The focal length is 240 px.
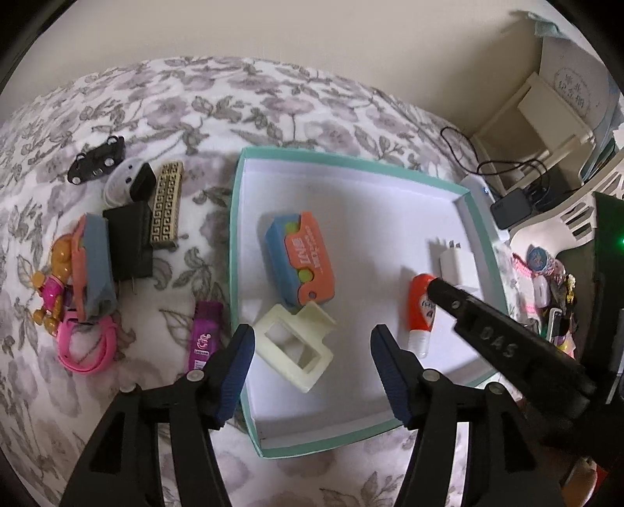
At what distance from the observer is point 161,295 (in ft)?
0.49

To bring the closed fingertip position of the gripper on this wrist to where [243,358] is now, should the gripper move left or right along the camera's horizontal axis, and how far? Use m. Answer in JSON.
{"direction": "left", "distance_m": 0.030}

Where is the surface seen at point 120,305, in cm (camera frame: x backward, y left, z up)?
(-13.6, 14.3, -2.8)

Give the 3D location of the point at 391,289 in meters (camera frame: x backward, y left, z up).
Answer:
(-0.203, -0.071, -0.019)

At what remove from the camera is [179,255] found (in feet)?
0.54

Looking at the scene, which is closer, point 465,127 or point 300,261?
point 300,261

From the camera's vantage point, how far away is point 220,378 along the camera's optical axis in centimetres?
7.5

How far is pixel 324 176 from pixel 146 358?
219 mm

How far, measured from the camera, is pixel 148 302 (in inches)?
5.70

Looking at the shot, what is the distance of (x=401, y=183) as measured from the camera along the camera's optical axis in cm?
24.2

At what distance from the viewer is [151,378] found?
5.03 inches

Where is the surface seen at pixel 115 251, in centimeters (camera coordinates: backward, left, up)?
(-12.4, 13.5, 1.1)

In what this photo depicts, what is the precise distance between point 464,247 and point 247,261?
10.02 inches

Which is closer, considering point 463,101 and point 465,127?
point 463,101

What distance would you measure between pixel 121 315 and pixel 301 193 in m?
0.18

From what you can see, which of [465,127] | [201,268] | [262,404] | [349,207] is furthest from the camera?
[465,127]

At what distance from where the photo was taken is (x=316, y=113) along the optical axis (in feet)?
0.86

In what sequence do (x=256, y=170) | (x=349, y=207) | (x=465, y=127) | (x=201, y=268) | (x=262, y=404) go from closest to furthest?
(x=262, y=404) < (x=201, y=268) < (x=256, y=170) < (x=349, y=207) < (x=465, y=127)

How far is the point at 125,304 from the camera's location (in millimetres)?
138

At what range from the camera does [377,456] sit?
0.15 meters

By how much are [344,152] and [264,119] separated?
10.1 centimetres

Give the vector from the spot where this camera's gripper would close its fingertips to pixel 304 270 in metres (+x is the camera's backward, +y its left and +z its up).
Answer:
(-0.033, 0.005, 0.033)

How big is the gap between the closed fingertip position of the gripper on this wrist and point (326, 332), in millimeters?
19

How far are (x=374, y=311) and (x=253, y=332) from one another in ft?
0.37

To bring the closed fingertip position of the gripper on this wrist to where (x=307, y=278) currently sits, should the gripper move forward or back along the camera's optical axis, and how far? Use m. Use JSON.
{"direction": "forward", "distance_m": 0.032}

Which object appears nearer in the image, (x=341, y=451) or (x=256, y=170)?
(x=341, y=451)

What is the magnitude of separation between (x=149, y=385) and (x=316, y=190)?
0.706 ft
